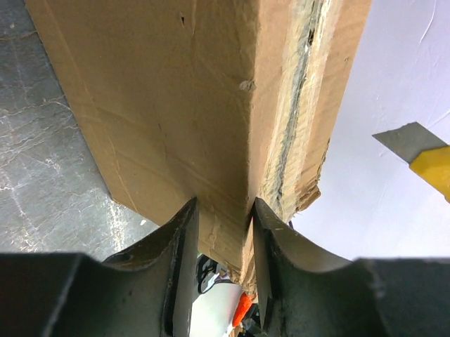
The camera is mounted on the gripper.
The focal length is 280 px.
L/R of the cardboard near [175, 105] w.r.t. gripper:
left
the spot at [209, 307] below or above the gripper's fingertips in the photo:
below
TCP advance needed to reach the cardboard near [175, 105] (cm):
1.0
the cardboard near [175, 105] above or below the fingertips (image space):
above
